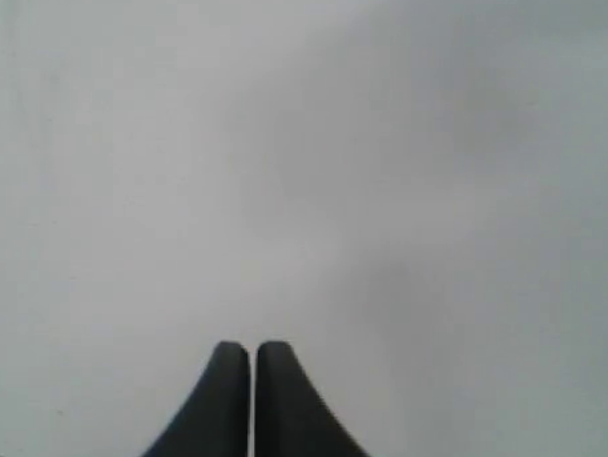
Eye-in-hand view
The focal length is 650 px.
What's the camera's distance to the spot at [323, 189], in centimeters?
Roughly 69.9 centimeters.
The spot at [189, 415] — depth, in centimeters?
Somewhere near 9.0 centimeters.
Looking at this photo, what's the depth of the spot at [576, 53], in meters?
The camera is 0.654 meters from the spot at [576, 53].
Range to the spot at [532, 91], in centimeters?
That's 66.3 centimeters.
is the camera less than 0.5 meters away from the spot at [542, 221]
No
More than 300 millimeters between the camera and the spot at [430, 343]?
Yes
